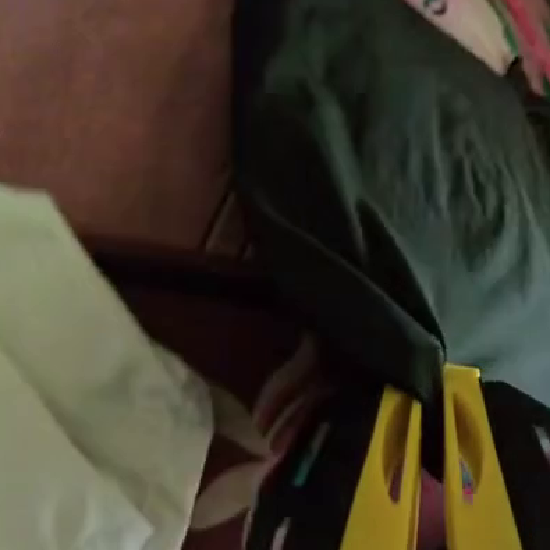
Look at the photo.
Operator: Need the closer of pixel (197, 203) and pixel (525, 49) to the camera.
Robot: Of pixel (197, 203) and pixel (525, 49), the camera is closer to pixel (197, 203).
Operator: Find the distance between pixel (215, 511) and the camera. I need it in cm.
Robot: The picture puts pixel (215, 511) at a depth of 17.2 centimeters.
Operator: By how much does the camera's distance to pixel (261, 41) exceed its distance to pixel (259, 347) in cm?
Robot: Depth-wise, pixel (261, 41) exceeds pixel (259, 347) by 4.4 centimeters.
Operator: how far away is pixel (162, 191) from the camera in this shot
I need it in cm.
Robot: The estimated depth of pixel (162, 191) from the camera is 21.1 centimeters.
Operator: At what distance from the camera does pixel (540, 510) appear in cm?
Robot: Relative to the camera, pixel (540, 510) sits at a depth of 5.4 centimeters.
